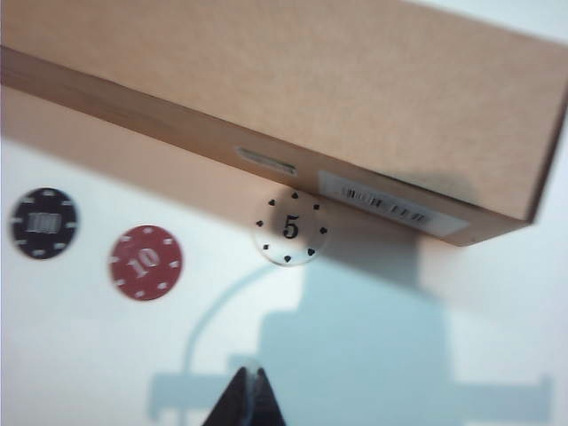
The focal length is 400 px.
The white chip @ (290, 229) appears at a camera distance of 20.2 cm.
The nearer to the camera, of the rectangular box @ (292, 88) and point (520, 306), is the rectangular box @ (292, 88).
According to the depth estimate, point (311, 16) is 14.4 cm from the camera.
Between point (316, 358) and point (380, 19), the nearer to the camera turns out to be point (380, 19).
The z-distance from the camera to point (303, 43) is 14.3 cm.
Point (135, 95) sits 15.4 cm from the camera.
